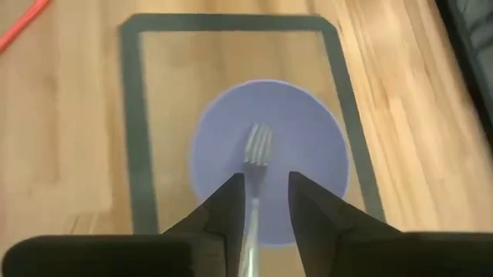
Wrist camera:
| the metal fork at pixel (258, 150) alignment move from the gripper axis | 0.4 centimeters to the right, 5.2 centimeters down |
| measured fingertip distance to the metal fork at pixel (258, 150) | 16.9 centimeters |
